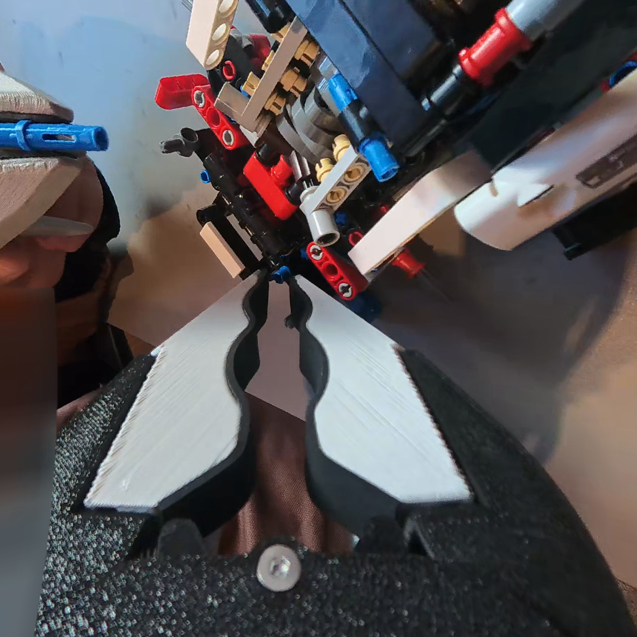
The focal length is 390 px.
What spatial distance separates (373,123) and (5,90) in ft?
0.25

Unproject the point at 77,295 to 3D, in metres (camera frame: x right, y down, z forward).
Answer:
(-0.155, -0.015, 0.235)

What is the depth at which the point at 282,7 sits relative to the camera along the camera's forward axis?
0.290ft

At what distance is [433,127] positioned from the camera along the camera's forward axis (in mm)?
74

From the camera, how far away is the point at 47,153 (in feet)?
0.26

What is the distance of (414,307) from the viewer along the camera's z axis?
155 millimetres

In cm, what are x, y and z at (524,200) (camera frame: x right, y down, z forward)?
(3.6, -2.1, 7.3)

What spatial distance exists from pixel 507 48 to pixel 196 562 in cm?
8.7

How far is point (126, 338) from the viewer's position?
383mm

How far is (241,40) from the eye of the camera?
11.0cm

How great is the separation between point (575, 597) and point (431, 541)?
19 millimetres

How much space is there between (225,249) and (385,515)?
11.4 centimetres

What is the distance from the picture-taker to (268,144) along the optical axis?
118mm

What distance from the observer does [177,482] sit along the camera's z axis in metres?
0.06

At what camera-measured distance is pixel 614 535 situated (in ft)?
0.51

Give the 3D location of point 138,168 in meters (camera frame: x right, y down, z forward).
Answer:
(-0.100, -0.083, 0.206)
